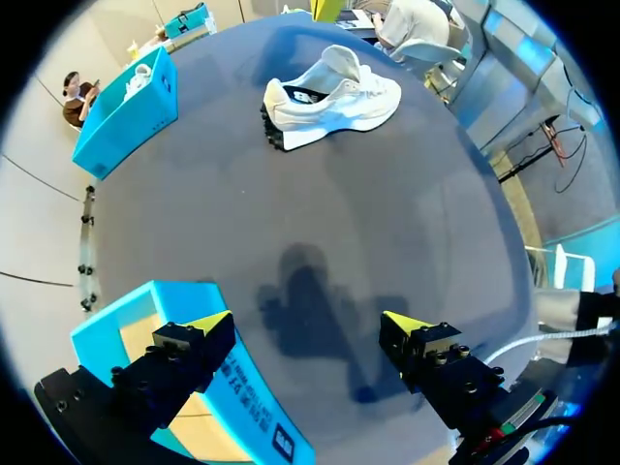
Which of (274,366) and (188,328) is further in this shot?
(274,366)

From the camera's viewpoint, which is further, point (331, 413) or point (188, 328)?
point (331, 413)

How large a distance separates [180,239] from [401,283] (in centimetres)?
36.9

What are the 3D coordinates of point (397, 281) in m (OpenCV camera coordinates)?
(0.136, 0.068, 0.287)

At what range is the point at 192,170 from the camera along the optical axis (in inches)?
13.06

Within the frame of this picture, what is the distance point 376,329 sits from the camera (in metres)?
0.273

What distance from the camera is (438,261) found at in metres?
0.292

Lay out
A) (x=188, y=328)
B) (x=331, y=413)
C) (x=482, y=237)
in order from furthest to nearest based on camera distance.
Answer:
(x=482, y=237), (x=331, y=413), (x=188, y=328)

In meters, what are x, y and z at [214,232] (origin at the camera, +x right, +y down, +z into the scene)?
(-0.151, -0.008, 0.306)

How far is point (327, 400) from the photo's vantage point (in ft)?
0.815

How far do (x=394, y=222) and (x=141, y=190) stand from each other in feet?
1.654

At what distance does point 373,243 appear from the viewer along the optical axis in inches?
11.80

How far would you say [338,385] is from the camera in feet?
0.836

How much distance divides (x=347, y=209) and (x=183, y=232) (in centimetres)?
27.7

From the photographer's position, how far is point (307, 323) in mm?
277

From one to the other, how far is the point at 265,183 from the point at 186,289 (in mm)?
203

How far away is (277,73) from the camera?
390 millimetres

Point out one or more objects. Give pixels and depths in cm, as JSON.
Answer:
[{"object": "sneaker", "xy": [334, 95], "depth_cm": 24.8}]
